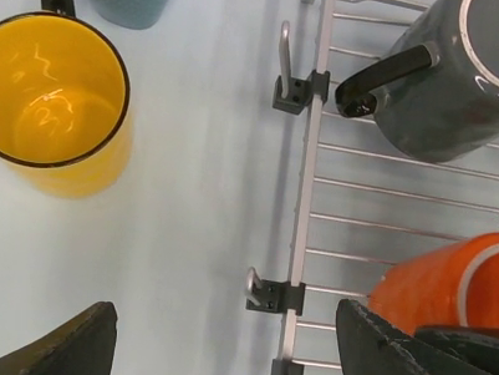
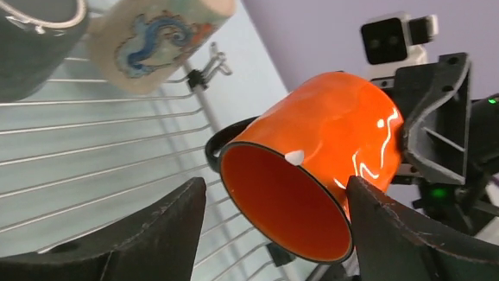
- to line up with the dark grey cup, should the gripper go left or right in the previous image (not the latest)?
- Right.
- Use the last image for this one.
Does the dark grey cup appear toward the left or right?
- Left.
